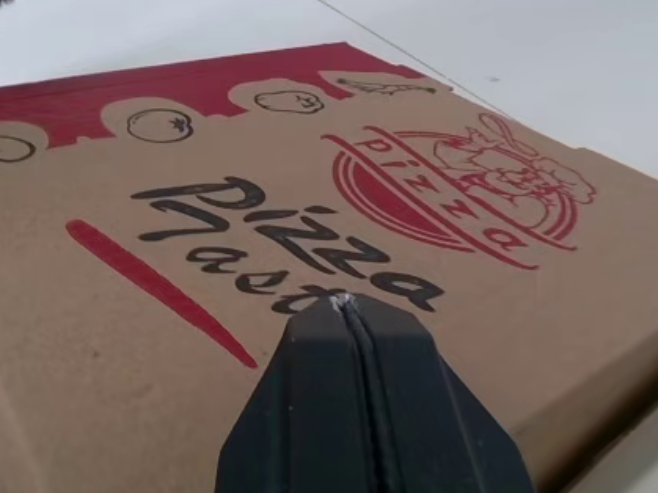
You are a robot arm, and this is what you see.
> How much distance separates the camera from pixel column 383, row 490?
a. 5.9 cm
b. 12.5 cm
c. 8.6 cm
a. 5.9 cm
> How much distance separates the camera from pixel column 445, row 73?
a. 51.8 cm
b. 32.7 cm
b. 32.7 cm
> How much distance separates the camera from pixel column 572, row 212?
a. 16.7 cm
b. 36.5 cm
a. 16.7 cm
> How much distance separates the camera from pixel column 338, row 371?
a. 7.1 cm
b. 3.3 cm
a. 7.1 cm
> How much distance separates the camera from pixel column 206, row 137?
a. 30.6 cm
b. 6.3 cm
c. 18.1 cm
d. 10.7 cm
c. 18.1 cm
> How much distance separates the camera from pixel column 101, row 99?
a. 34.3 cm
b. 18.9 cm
b. 18.9 cm
